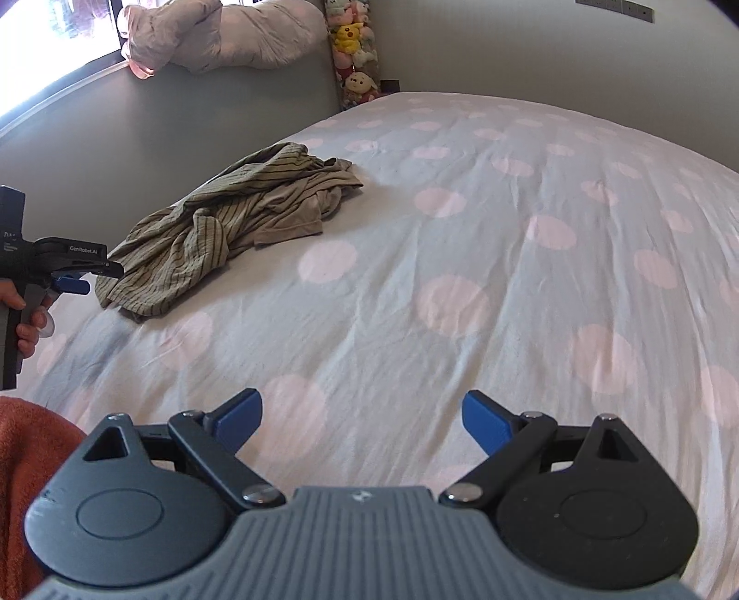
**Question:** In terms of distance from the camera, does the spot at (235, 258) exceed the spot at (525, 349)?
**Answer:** yep

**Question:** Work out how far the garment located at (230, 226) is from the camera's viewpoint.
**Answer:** approximately 16.0 inches

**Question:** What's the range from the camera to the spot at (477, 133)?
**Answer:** approximately 25.4 inches

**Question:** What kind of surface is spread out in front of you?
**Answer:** It is a bed-like surface covered with a pale sheet that has pink polka dots.

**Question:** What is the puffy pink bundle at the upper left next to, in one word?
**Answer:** Window

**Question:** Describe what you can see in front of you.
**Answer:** A crumpled, striped brownish cloth lies on a large pale sheet with pink dots. A hand at the left holds a black gripper-like device, with rust-coloured fabric below it. Along the back are plain walls, a puffy pink bundle by a bright window, and a column of plush toys in the corner.

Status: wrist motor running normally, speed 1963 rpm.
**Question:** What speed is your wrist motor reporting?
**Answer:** My wrist motor is reporting a speed of 1963 rpm.

